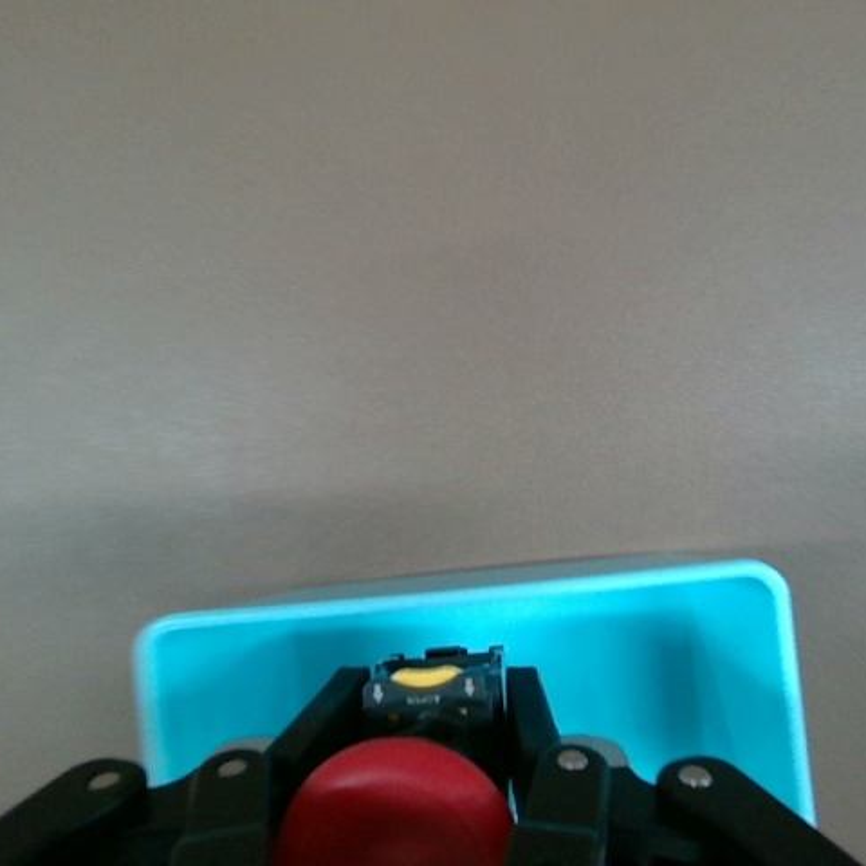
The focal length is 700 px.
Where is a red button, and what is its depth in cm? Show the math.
Position in the image: (394, 810)
Edge pixels: (293, 801), (506, 801)
Span in pixels = 506 - 293 = 213 px
Actual span ~ 3.2 cm
Depth = focal length * actual span / span in pixels = 700 * 3.2 / 213 = 10.5 cm
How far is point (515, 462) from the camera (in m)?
0.22
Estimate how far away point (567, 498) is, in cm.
21.9
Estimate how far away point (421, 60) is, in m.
0.23
